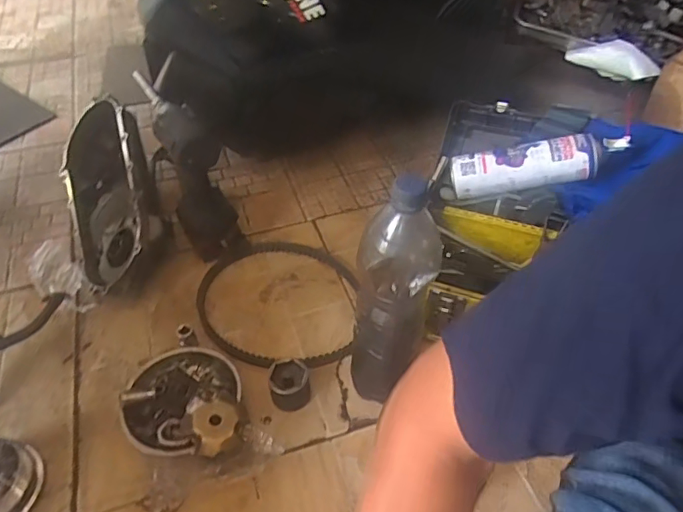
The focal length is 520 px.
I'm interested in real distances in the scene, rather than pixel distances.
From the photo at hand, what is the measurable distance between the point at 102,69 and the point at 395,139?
2.683 ft

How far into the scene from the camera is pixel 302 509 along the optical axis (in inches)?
23.56

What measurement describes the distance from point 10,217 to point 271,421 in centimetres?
64.5

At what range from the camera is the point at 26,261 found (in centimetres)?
87.2

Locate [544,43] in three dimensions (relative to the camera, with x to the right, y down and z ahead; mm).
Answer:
(505, -529, 1298)

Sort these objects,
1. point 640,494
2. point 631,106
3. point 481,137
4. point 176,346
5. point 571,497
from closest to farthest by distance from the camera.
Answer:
point 640,494, point 571,497, point 176,346, point 481,137, point 631,106

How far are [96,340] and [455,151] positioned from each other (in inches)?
24.84

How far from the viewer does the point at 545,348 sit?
24.5 centimetres

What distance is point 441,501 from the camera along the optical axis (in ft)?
1.05

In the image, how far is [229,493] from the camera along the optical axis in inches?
23.88

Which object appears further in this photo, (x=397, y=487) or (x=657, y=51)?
(x=657, y=51)

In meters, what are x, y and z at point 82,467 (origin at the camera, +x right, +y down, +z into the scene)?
(-0.318, 0.260, 0.642)

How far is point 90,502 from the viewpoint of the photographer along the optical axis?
613mm

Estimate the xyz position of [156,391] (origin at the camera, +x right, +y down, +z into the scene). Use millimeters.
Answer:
(-235, 173, 666)

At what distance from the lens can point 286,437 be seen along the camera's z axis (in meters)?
0.66

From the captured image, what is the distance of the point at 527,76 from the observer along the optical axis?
1199mm

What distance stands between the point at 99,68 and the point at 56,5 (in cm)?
45.0

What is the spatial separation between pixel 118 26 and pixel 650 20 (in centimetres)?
144.5

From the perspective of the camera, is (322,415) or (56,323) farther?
(56,323)

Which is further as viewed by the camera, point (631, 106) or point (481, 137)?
point (631, 106)

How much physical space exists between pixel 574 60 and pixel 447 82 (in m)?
0.30

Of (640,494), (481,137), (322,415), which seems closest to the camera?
(640,494)

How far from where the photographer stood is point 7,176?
1027mm
